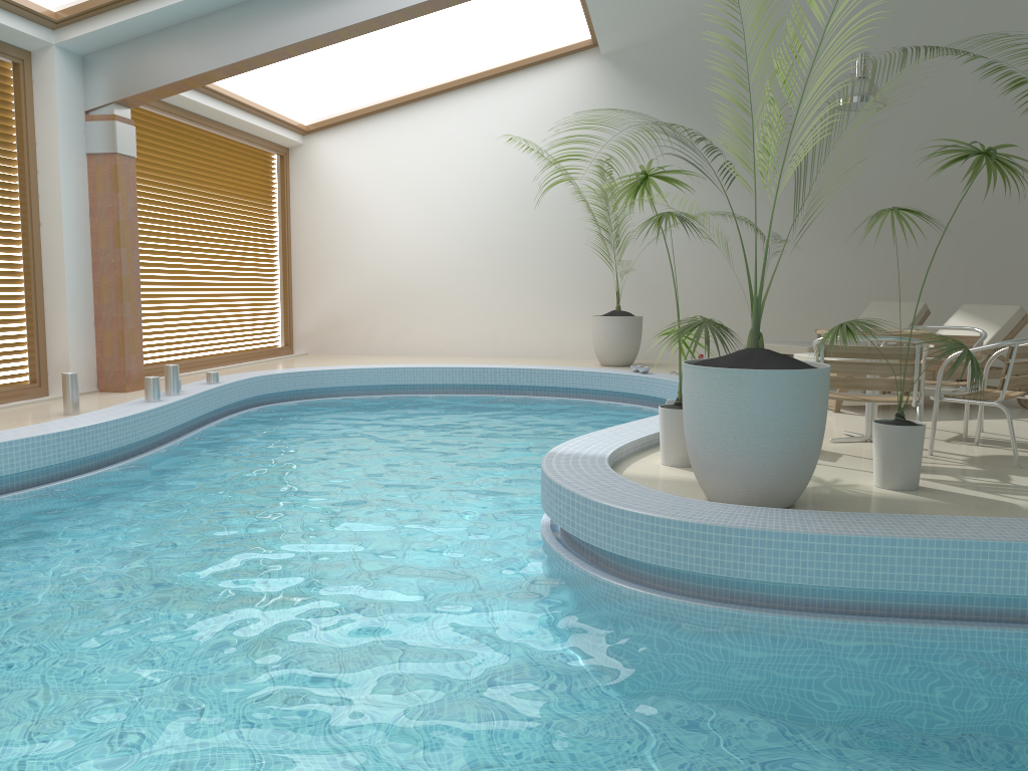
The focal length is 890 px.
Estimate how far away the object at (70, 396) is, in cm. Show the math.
Edges: (69, 372), (71, 415)
True size ≈ 33.4 cm
Size in pixels = √((71 − 69)² + (415 − 372)²) = 43 px
Distance from the camera = focal length × true size / size in pixels = 890 × 33.4 / 43 = 691.3 cm
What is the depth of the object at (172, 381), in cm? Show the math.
Edges: (171, 364), (173, 395)
True size ≈ 26.1 cm
Size in pixels = √((173 − 171)² + (395 − 364)²) = 31 px
Distance from the camera = focal length × true size / size in pixels = 890 × 26.1 / 31 = 749.3 cm
